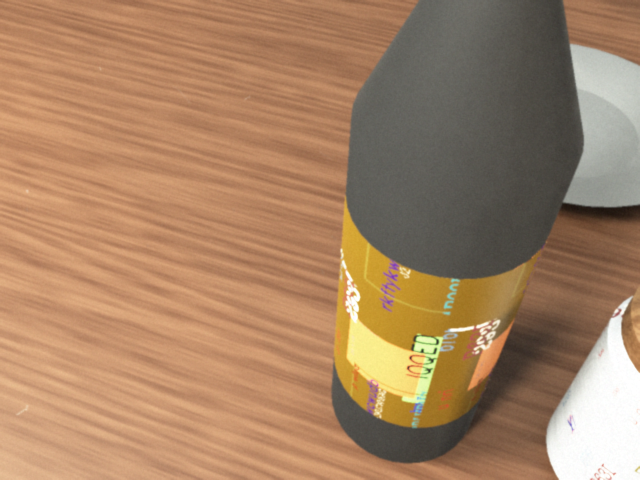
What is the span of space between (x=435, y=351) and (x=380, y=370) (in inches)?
1.25

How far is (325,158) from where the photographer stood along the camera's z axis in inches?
19.18

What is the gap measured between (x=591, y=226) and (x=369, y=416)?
0.732 feet

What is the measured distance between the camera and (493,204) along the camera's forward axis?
201 millimetres

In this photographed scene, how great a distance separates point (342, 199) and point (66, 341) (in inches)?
7.66

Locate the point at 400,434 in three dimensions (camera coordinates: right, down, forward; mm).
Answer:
(37, 90, 318)

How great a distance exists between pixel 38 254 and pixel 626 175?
0.392 m

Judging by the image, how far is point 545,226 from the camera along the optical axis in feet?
0.733

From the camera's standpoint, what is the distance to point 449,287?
0.759 feet

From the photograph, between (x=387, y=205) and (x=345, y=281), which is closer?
(x=387, y=205)

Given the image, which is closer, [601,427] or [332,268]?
[601,427]

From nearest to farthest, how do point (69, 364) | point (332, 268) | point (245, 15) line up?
1. point (69, 364)
2. point (332, 268)
3. point (245, 15)

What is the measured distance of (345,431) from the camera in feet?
1.149

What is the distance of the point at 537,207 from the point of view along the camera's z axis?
0.208m

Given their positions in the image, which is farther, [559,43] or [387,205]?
[387,205]

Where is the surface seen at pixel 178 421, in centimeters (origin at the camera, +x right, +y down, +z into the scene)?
(-7.3, 9.4, 35.3)

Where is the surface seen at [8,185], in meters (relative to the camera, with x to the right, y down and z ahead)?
(-0.211, -0.037, 0.462)

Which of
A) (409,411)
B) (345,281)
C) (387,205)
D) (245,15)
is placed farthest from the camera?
(245,15)

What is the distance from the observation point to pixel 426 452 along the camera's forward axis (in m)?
0.333

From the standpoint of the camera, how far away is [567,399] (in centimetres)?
32.0

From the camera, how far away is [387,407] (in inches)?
11.93

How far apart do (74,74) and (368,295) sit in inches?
15.38

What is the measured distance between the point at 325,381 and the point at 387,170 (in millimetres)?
190
